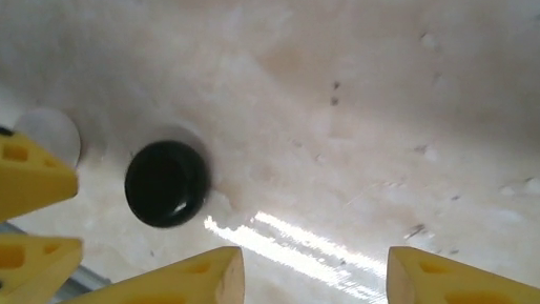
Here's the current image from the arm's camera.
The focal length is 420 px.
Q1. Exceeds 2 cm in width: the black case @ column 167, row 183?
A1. yes

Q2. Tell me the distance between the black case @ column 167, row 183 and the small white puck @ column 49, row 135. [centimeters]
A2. 9.3

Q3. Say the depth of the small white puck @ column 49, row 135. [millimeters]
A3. 256

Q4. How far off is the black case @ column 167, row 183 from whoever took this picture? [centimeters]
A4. 22.6

